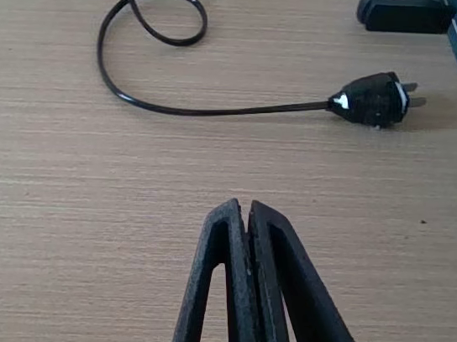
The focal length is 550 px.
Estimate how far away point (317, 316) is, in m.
0.093
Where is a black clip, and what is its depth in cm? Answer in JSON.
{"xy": [396, 10], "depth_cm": 36.0}
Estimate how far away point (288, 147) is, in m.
0.315
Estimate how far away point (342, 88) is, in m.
0.316
